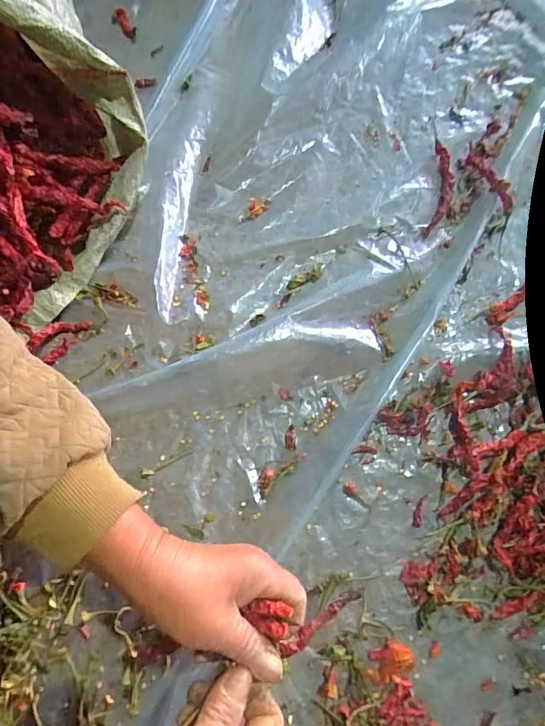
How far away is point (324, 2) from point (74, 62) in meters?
0.394

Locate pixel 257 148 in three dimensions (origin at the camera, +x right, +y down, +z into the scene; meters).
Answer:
(-0.019, -0.260, 0.524)

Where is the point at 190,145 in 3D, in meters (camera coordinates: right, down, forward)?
(-0.097, -0.259, 0.515)

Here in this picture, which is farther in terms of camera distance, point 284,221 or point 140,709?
point 284,221

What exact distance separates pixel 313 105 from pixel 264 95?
2.51 inches

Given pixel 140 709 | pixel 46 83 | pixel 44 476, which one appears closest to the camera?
pixel 44 476

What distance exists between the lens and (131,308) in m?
0.459

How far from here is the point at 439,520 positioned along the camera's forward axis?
414mm

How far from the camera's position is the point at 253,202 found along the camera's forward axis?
51.2cm

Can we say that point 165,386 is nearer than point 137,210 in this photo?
Yes

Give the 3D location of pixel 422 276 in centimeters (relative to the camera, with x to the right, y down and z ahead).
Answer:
(16.9, -9.7, 48.8)

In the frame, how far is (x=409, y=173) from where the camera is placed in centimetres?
52.9

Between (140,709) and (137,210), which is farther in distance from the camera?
(137,210)

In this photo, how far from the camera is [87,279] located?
459mm

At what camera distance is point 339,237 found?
50.0 cm

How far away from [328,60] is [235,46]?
12.8 cm

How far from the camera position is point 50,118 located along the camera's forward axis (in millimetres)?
441

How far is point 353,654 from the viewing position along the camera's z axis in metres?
0.374

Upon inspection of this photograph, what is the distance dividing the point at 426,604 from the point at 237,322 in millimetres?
323

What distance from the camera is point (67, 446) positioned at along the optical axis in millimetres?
263

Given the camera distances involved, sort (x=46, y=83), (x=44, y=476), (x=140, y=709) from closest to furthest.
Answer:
(x=44, y=476)
(x=140, y=709)
(x=46, y=83)

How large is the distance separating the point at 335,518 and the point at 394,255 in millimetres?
291

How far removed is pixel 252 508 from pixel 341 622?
4.94 inches
